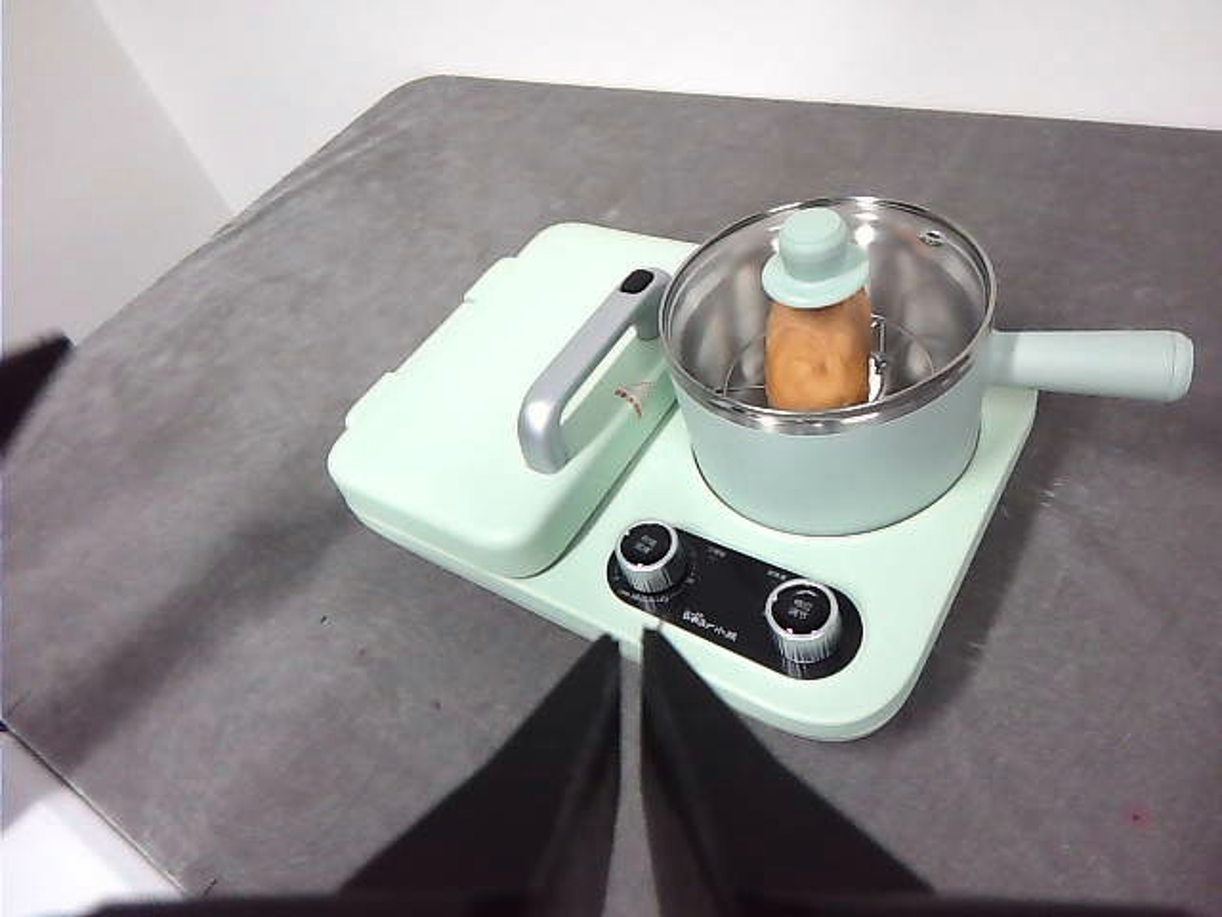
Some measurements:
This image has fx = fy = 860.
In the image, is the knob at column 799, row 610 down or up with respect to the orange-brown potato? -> down
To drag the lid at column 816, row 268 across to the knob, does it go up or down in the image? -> down
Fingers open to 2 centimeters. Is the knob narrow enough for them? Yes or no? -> no
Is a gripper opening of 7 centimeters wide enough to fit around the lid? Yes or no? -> yes
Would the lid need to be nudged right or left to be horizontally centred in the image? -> left
